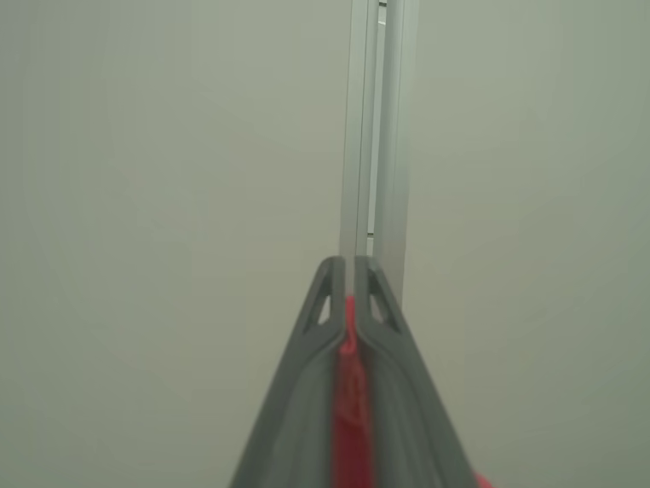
[INFO] closer one (the pale wall panel at 66,170, the surface at 492,196): the pale wall panel at 66,170
[INFO] the surface at 587,207 or the surface at 165,95 in front: the surface at 165,95
[INFO] the upright metal post at 382,85 distance from lens: 44.8 centimeters
[INFO] measured depth of the surface at 358,29: 44.1 centimeters
[INFO] estimated depth of the surface at 379,170: 45.6 centimeters
